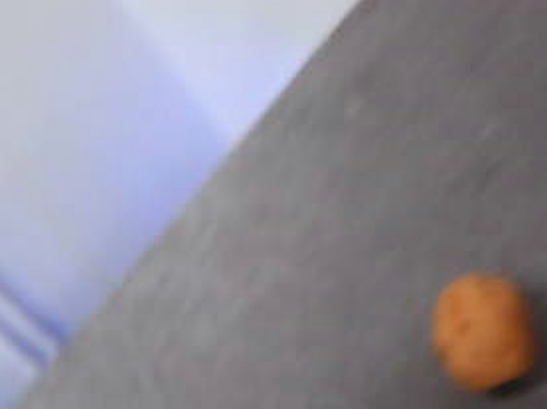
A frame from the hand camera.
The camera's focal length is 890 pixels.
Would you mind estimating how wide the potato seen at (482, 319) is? About 0.064 m
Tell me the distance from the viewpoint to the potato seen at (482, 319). About 0.566 m
